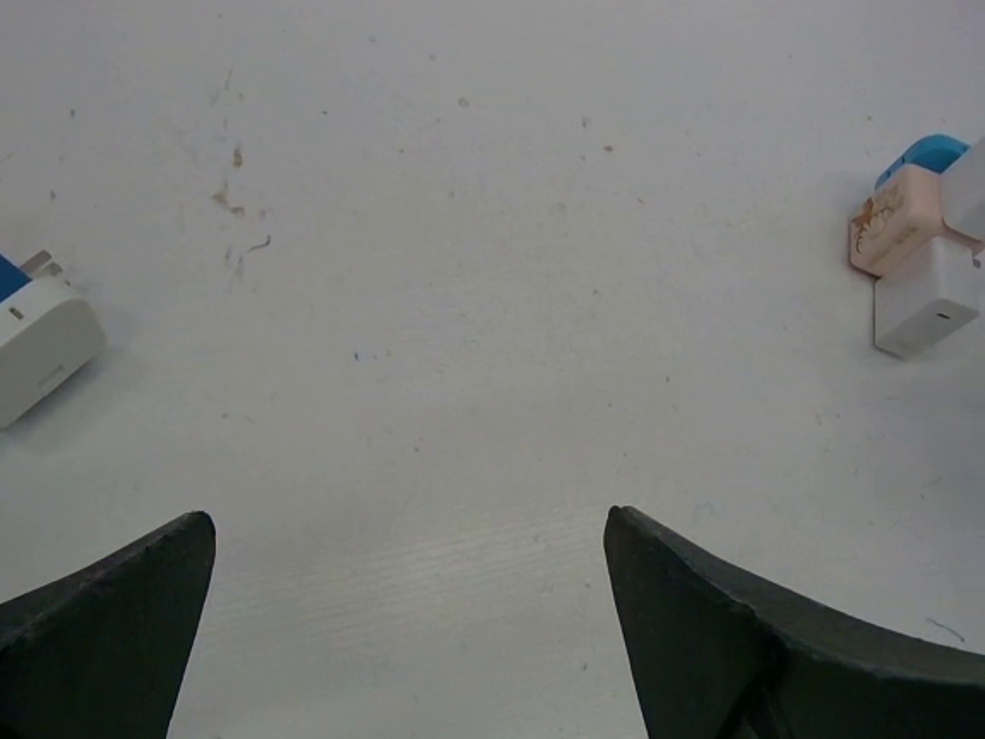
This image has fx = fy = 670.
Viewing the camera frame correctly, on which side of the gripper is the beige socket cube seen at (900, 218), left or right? right
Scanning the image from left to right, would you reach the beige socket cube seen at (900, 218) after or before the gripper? after
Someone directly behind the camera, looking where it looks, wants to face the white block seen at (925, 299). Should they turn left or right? right
